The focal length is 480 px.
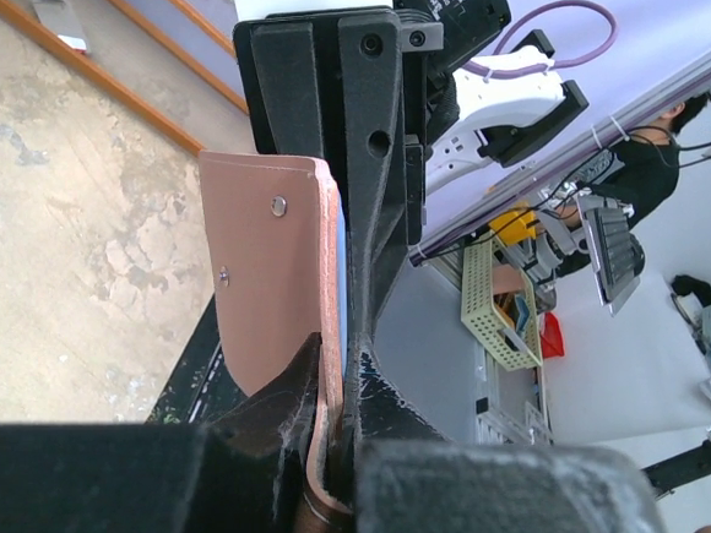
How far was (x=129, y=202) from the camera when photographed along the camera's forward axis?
584mm

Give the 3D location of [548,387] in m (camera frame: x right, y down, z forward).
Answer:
(1.392, 0.875, 3.394)

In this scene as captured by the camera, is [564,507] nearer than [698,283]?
Yes

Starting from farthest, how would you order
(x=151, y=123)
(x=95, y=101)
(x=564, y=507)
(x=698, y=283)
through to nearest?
1. (x=698, y=283)
2. (x=151, y=123)
3. (x=95, y=101)
4. (x=564, y=507)

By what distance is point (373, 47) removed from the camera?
0.159m

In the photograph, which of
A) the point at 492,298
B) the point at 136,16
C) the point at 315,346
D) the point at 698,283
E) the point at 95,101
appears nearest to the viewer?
the point at 315,346

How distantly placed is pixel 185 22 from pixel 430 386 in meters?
0.725

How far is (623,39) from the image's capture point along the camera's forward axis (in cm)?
69.7

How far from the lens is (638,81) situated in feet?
2.406

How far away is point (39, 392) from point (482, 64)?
476 millimetres

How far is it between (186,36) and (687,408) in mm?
3169

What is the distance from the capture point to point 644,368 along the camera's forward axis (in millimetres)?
2966

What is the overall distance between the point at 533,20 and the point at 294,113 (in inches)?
26.28

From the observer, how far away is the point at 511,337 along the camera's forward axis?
102.2cm

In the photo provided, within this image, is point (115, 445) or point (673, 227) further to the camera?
point (673, 227)

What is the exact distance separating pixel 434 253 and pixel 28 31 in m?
0.750

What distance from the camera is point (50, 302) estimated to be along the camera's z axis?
466 mm

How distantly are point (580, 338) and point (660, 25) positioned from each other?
10.086 feet

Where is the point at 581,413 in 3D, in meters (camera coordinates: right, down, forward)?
(1.507, 0.981, 3.126)

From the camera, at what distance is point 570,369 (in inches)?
131.34

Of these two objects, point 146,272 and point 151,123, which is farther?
point 151,123

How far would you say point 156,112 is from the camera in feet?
2.160

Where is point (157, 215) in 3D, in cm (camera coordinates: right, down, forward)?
(-25.0, -6.5, 60.5)
